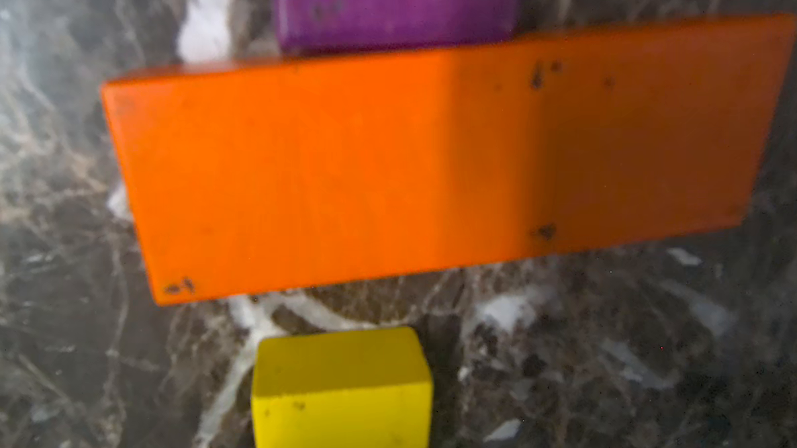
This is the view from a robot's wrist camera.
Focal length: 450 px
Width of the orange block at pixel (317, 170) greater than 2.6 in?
No
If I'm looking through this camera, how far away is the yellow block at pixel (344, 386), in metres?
Approximately 0.074 m
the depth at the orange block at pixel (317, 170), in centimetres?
Approximately 5.8 cm
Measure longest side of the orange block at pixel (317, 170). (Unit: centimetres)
Approximately 8.7 cm
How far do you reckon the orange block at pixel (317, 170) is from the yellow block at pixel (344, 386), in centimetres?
Approximately 3.5 cm
